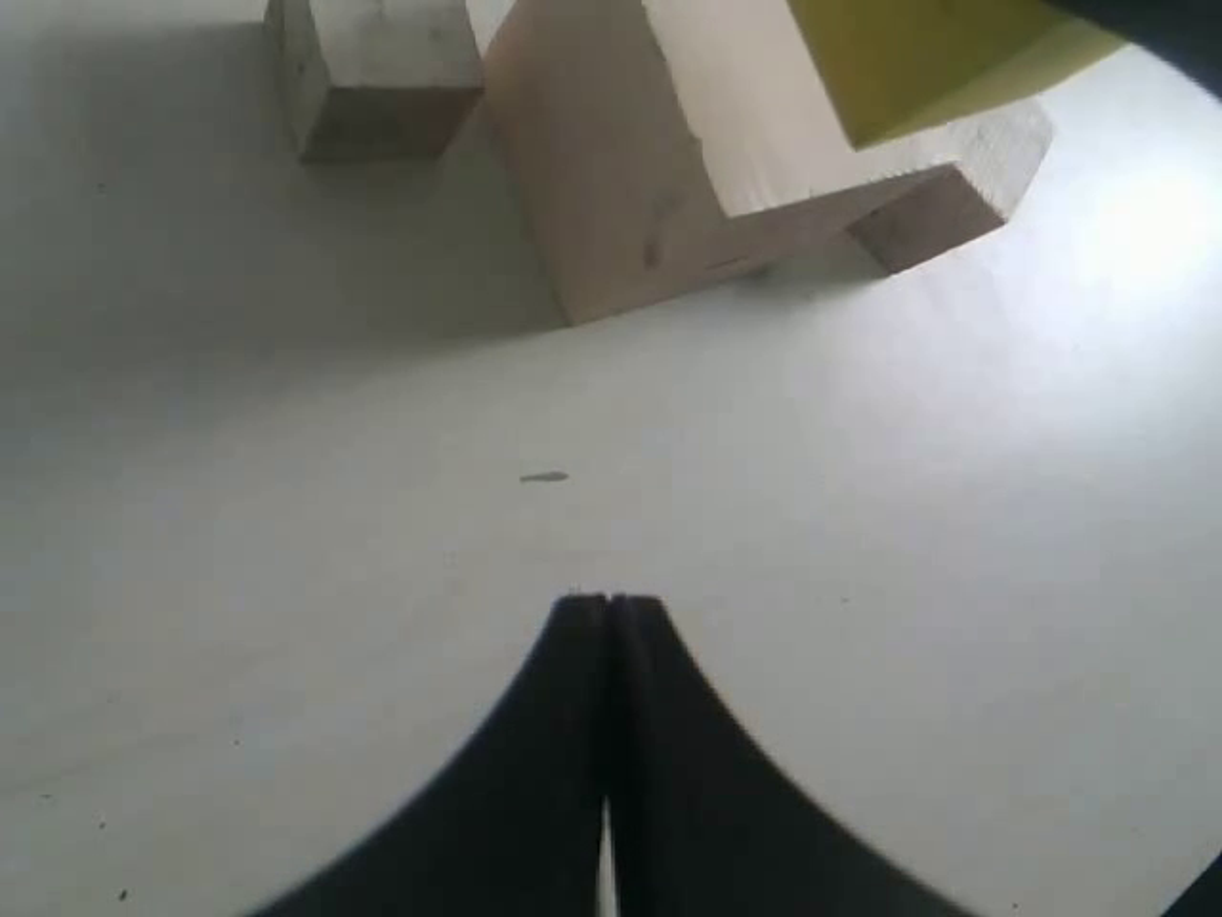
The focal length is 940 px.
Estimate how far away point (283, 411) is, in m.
0.226
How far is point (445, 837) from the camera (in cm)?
6.7
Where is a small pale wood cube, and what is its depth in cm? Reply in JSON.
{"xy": [379, 75], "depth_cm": 21.4}
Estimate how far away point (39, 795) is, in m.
0.189
